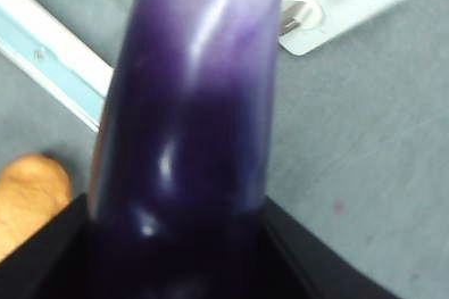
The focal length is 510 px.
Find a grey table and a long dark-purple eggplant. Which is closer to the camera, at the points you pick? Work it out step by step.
Grey table: pixel (408, 155), depth ≈ 46.7 cm
Long dark-purple eggplant: pixel (192, 111), depth ≈ 8.1 cm
Depths: 8.1 < 46.7
Closer: long dark-purple eggplant
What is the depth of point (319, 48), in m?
0.47
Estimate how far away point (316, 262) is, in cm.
8.6
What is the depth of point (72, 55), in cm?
39.7
